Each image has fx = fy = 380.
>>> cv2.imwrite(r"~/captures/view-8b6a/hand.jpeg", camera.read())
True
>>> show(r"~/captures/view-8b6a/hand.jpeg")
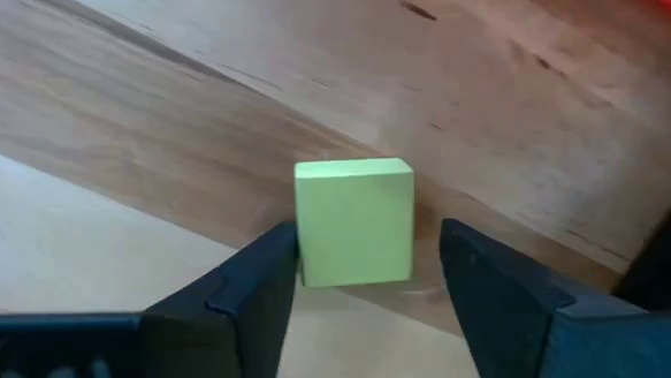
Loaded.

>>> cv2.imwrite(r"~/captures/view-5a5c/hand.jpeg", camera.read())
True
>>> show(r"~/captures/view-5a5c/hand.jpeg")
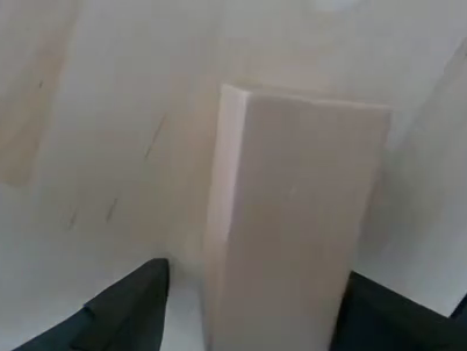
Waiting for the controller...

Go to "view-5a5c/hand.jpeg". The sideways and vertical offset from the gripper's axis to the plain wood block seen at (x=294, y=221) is 1 cm right and 3 cm up.
